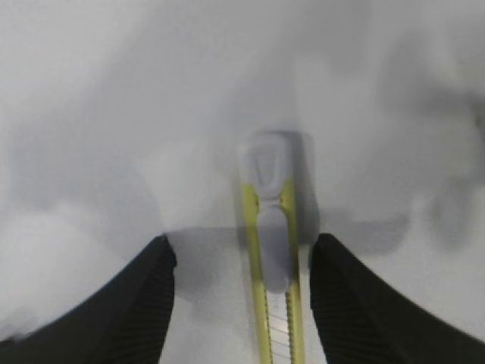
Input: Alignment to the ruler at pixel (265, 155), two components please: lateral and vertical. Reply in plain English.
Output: 0.007 metres to the right and 0.034 metres up.
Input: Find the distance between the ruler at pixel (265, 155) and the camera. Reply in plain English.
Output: About 0.102 metres from the camera.
